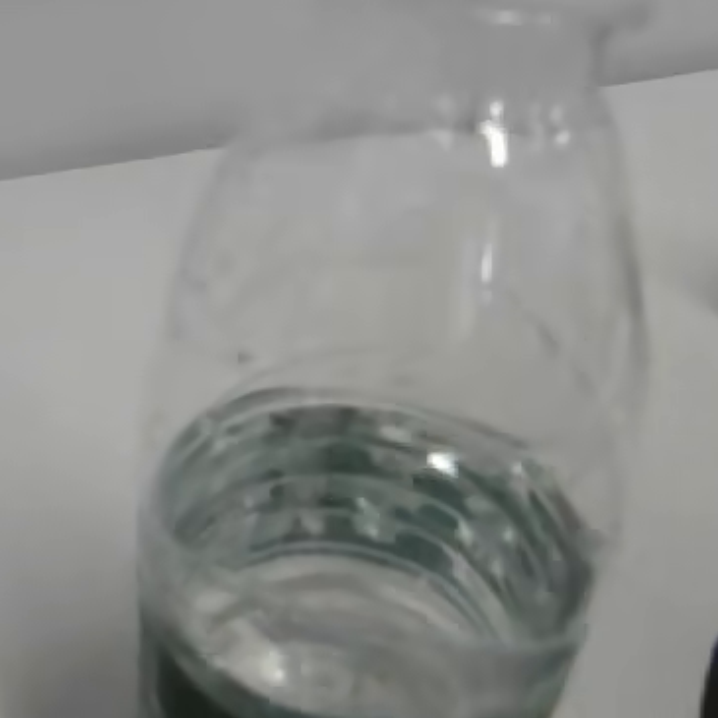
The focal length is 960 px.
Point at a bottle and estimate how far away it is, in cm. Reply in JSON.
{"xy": [396, 386], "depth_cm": 30.3}
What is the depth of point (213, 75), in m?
0.444
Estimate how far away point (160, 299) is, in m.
0.330
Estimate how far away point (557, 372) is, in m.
0.321
